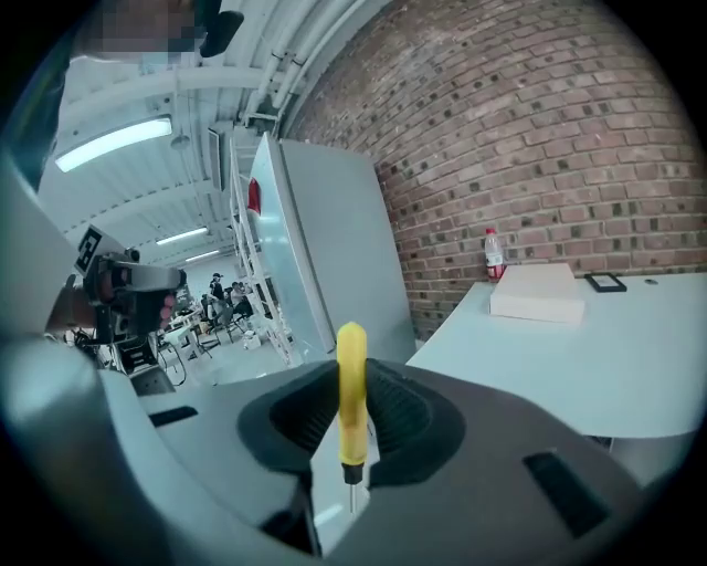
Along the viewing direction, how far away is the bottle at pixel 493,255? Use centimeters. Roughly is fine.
52 centimeters.
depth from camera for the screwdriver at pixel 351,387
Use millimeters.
103 millimeters.
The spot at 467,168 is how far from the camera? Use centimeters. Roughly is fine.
52 centimeters.
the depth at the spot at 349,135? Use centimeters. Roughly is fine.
88 centimeters.
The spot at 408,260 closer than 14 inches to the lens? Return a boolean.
False
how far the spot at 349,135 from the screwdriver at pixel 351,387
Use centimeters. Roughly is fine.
128 centimeters.
